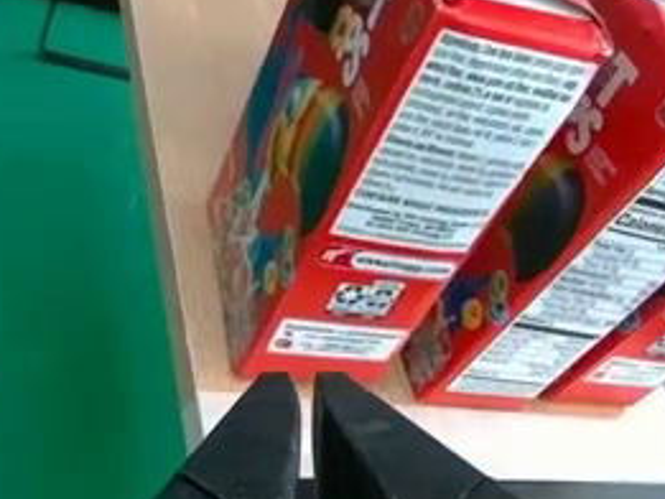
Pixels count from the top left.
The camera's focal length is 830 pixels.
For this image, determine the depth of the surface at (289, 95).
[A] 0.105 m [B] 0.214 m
B

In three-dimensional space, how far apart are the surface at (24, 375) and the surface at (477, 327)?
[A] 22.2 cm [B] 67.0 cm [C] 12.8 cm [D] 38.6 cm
A

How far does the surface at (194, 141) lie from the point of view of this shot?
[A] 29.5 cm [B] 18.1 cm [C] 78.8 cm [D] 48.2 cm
A

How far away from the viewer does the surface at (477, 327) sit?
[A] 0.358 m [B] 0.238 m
B

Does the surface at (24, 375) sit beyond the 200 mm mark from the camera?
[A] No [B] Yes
B

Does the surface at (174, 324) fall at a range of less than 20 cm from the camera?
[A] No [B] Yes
A

